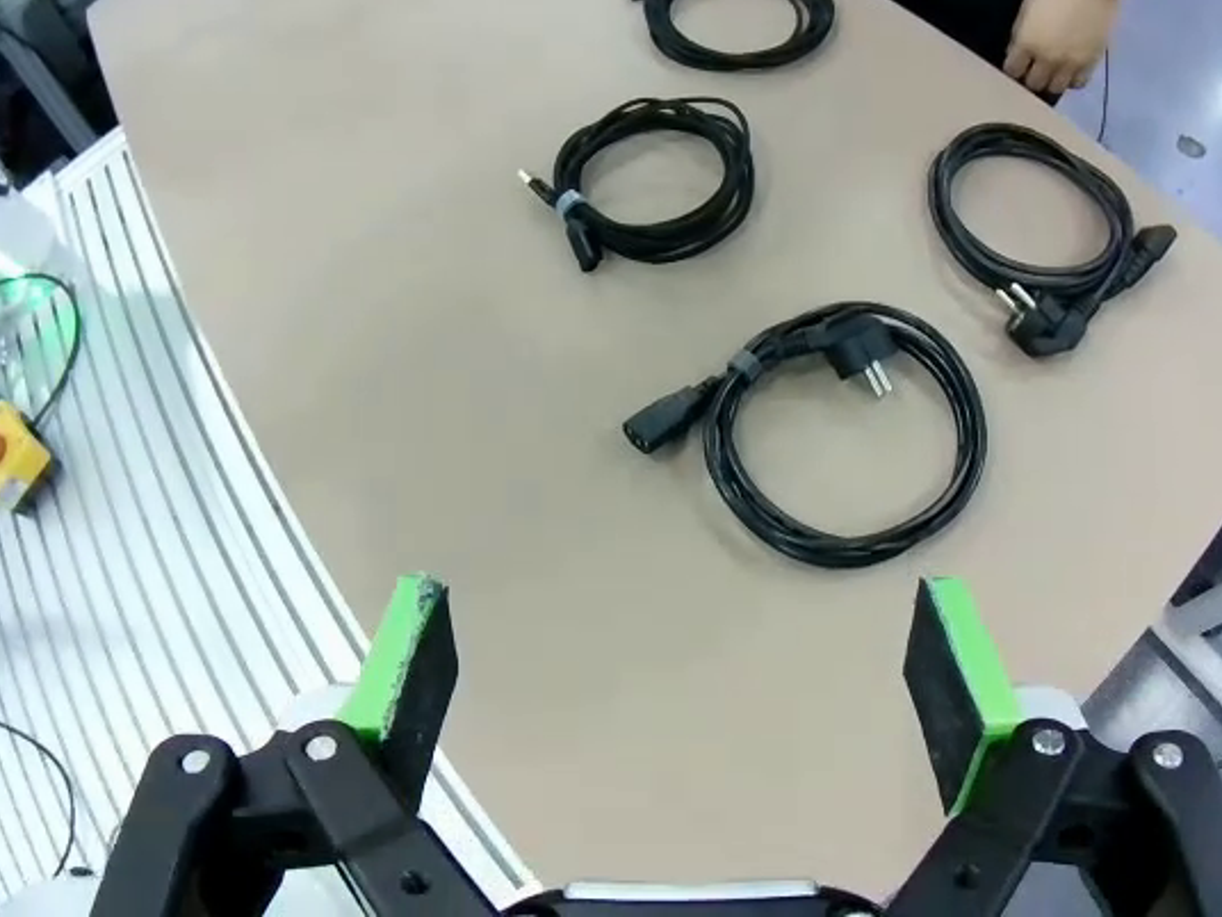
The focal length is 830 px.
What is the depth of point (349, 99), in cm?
62.5
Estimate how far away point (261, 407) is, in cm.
49.5
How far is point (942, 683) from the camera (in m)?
0.115
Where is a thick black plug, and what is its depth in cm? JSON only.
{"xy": [669, 416], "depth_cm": 44.7}
